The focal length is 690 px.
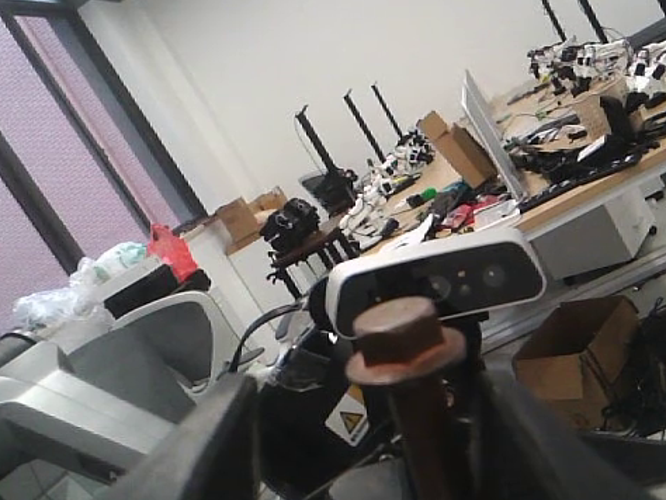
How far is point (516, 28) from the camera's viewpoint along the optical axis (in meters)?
4.492

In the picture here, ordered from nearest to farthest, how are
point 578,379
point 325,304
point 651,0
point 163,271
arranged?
point 325,304 → point 578,379 → point 163,271 → point 651,0

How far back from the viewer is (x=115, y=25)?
501.6 centimetres

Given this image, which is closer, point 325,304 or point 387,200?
point 325,304

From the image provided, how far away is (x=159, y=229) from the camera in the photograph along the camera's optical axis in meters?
3.499

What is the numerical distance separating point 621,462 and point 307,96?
505.0cm

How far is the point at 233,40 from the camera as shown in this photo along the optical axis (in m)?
5.154

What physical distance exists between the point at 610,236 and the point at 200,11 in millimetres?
3600

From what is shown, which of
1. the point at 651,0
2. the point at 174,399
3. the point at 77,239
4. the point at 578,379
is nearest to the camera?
the point at 578,379

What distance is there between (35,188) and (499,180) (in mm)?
2544

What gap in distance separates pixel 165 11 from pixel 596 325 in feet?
14.006

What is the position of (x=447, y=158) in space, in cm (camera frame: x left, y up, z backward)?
(-36.5, 29.4, -216.6)

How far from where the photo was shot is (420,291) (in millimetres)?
235

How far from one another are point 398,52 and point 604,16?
1374 millimetres

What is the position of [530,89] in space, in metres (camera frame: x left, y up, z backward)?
(-1.197, 0.976, -4.094)

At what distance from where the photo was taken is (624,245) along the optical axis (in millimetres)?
2872

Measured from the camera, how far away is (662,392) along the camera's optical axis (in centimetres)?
184.4

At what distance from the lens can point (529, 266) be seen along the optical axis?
0.231 m

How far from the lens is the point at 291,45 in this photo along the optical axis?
502.5cm

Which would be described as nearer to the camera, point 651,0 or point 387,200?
point 387,200

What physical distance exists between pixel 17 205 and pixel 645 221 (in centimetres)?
303.9

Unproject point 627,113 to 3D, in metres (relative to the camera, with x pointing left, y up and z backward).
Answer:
(-0.755, 0.352, -1.727)

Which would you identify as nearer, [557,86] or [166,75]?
[557,86]
